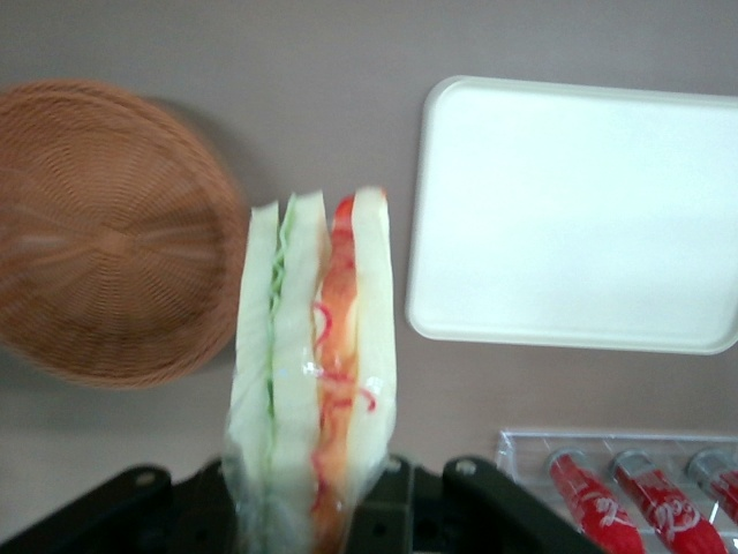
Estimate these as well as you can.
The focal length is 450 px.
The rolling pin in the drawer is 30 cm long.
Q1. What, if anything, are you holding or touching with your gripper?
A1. I am holding a sandwich in clear plastic wrapping.

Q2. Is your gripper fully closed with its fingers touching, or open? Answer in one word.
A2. Open

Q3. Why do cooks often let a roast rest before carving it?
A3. Resting helps the meat hold on to its juices when it is cut.

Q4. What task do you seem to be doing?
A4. I seem to be picking up a wrapped sandwich and moving it, perhaps to place it in a container.

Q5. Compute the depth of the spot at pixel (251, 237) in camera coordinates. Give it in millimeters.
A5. 144 millimeters.

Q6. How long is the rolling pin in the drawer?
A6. The rolling pin in the drawer is 30 cm long.

